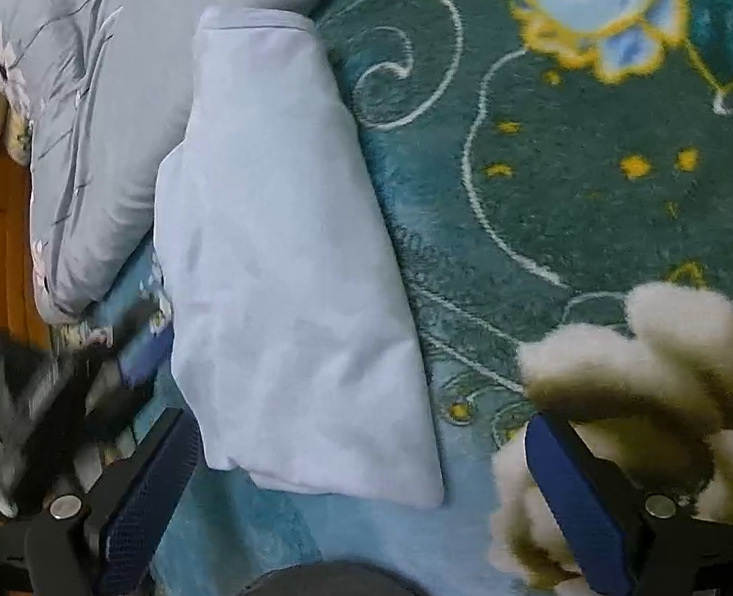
flowered teal bedspread in view	True.
pale blue garment pixel	<288, 256>
dist point <587, 123> to point <114, 580>	191 mm.
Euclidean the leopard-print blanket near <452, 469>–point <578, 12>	Leopard-print blanket not found.
